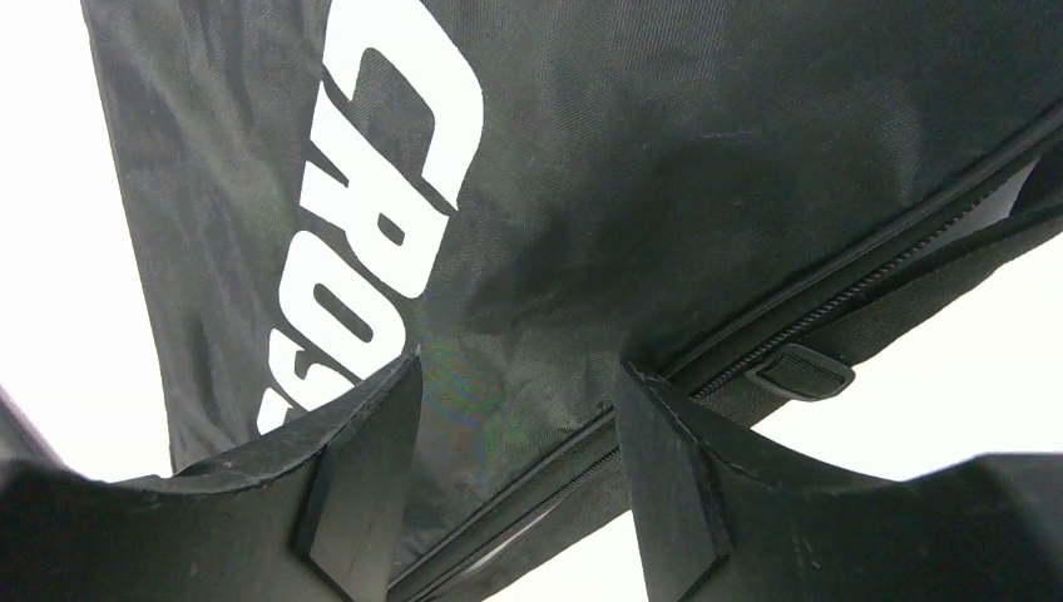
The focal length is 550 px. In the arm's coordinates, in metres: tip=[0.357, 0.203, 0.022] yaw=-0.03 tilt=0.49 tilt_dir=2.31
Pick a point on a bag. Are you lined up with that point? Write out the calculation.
Bag: at (555, 188)
Spot straight below the gripper: (533, 338)
Error right in the image ~ 0.006 m
Error up in the image ~ 0.046 m
Image right, in the arm's axes = (cos(yaw), sin(yaw)) = (cos(-0.03), sin(-0.03)) = (1.000, -0.030)
Image up, in the arm's axes = (-sin(yaw), cos(yaw)) = (0.030, 1.000)
Move = error right * image right + error up * image up = 0.006 * (1.000, -0.030) + 0.046 * (0.030, 1.000) = (0.007, 0.046) m
Target = tip + move = (0.357, 0.203) + (0.007, 0.046) = (0.364, 0.249) m
Length of the move = sqrt(0.007**2 + 0.046**2) = 0.047 m
Lined up (within 0.02 m)? 0.047 >= 0.02, so no
